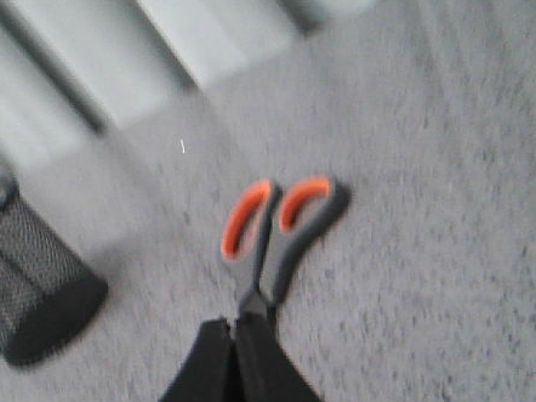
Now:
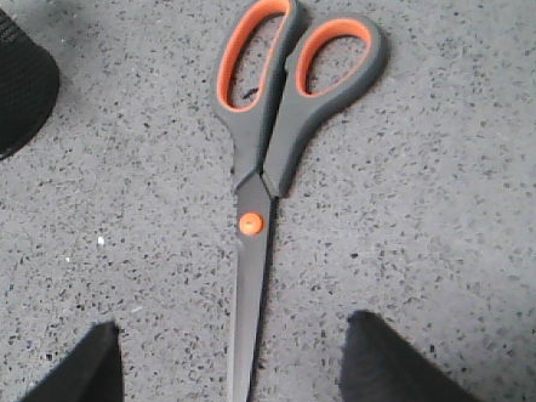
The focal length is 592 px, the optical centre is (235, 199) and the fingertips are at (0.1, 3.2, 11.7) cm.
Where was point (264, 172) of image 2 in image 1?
[260, 289]
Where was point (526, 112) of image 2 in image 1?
[460, 192]
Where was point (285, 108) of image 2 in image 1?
[272, 245]
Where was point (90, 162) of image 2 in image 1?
[126, 333]
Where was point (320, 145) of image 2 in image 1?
[306, 262]
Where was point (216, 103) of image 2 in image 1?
[222, 261]
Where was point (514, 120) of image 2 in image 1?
[452, 200]
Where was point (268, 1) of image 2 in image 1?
[255, 187]
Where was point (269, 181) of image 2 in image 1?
[265, 293]
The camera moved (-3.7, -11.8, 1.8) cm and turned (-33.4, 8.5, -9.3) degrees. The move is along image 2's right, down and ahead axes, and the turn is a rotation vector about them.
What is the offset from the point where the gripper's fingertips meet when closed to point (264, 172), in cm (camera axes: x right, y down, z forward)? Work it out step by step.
Match in image 1: (260, 289)
Lens distortion: small
Without the rotation = (260, 289) rotated by (33.4, -8.5, 9.3) degrees = (182, -78)
Disparity in y = -78 - 172 = -250 px
Pixels from centre = -78 - 199 = -277 px
Depth = (focal length * move down - pixels from centre * move ahead) / disparity = (592 * (-11.8) - (-277) * 1.8) / (-250) = (-6985.6 - (-498.6)) / (-250) = -6487 / (-250) = 25.9 cm
Right of the camera = (x - centre x) * depth / focal length = (264 - 235) * 25.9 / 592 = 1.3 cm
Down from the camera = (y - centre y) * depth / focal length = (172 - 199) * 25.9 / 592 = -1.2 cm
From the fingertips = (right, down, depth) - fingertips = (1.3, -1.2, 25.9) - (0.1, 3.2, 11.7) = (1.2, -4.4, 14.2) cm
Would closing now pinch that exact spot? no
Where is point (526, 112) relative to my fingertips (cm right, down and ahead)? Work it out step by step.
Match in image 1: (460, 192)
Lens distortion: small
Without the rotation = (460, 192) rotated by (33.4, -8.5, 9.3) degrees = (422, -151)
Disparity in y = -151 - 112 = -263 px
Pixels from centre = -151 - 199 = -350 px
Depth = (focal length * move down - pixels from centre * move ahead) / disparity = (592 * (-11.8) - (-350) * 1.8) / (-263) = (-6985.6 - (-630)) / (-263) = -6355.6 / (-263) = 24.2 cm
Right of the camera = (x - centre x) * depth / focal length = (526 - 235) * 24.2 / 592 = 11.9 cm
Down from the camera = (y - centre y) * depth / focal length = (112 - 199) * 24.2 / 592 = -3.6 cm
From the fingertips = (right, down, depth) - fingertips = (11.9, -3.6, 24.2) - (0.1, 3.2, 11.7) = (11.8, -6.8, 12.5) cm
Would closing now pinch that exact spot? no
